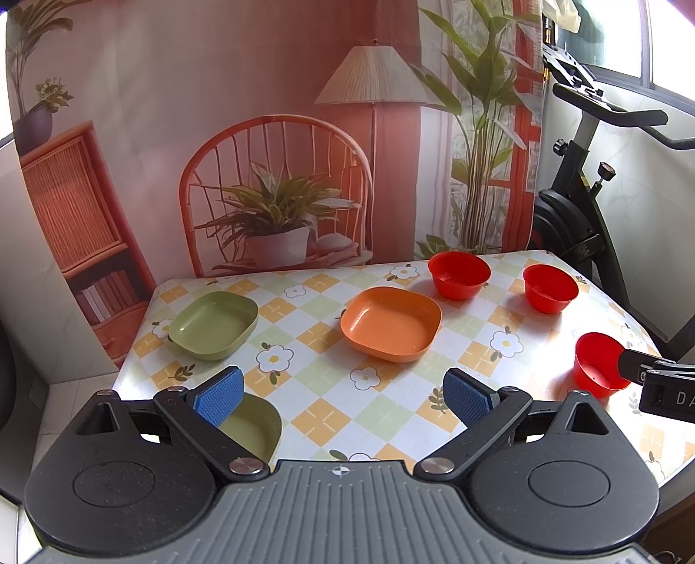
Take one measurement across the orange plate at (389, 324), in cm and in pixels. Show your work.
Physical span ≈ 15.1 cm
Edge pixels: (346, 309), (434, 336)
Span in pixels = √((434 - 346)² + (336 - 309)²) = 92 px
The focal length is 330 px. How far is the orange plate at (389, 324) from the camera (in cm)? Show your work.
Distance from the camera = focal length × physical span / span in pixels = 330 × 15.1 / 92 = 54.2 cm
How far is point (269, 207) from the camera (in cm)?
66.2
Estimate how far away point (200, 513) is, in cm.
4.3
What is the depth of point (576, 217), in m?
0.769
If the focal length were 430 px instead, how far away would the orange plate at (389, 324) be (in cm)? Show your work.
Distance from the camera = focal length × physical span / span in pixels = 430 × 15.1 / 92 = 70.6 cm
